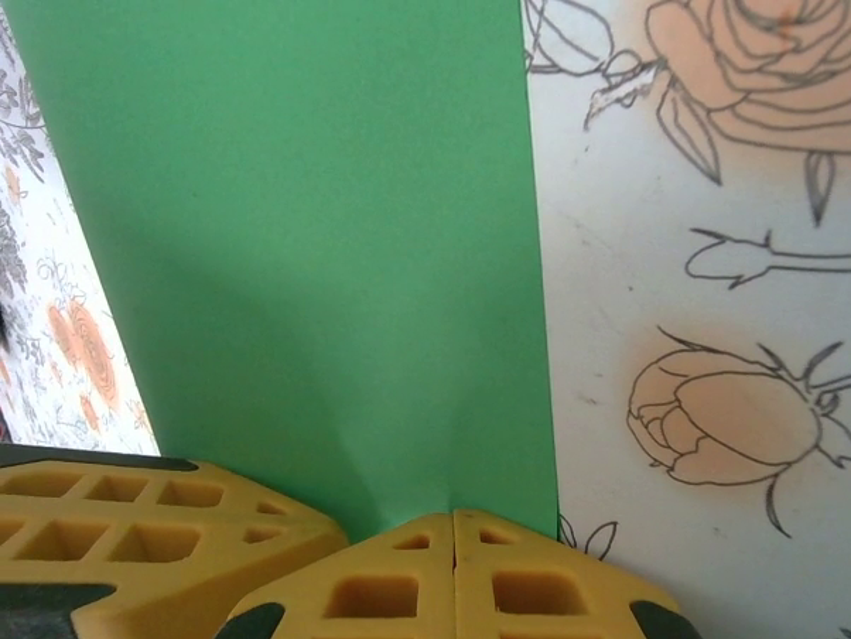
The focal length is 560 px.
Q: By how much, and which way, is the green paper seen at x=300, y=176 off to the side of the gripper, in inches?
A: 1 in left.
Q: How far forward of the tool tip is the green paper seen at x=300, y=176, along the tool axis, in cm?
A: 2 cm ahead.
